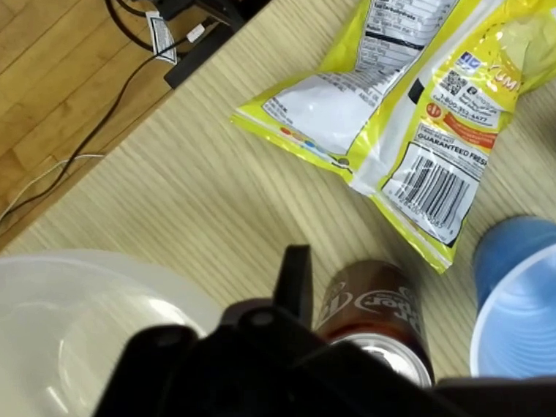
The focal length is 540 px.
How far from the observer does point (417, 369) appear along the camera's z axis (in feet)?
0.66

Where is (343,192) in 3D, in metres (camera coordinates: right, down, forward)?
(0.038, -0.009, 0.310)

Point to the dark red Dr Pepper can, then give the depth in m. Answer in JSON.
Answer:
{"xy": [373, 303], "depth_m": 0.236}

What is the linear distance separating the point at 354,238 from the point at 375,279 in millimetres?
46

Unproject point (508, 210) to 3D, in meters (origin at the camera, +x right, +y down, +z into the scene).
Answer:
(0.133, 0.001, 0.295)

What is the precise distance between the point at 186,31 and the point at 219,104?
81.9 centimetres

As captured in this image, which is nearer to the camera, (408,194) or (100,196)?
(408,194)

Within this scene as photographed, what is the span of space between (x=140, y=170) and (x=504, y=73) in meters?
0.21

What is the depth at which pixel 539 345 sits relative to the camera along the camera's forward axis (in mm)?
259

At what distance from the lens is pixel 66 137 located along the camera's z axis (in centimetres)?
122.2

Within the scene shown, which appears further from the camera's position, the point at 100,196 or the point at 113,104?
the point at 113,104

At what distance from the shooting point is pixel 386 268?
0.29 m

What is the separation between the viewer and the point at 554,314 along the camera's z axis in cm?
27.8

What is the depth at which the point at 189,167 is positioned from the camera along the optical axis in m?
0.33

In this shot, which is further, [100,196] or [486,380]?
[100,196]

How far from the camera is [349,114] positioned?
0.24 meters

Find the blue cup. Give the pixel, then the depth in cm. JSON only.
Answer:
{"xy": [541, 311], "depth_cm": 28.6}

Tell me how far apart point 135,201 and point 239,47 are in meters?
0.11

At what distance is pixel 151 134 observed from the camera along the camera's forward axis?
32.6 cm
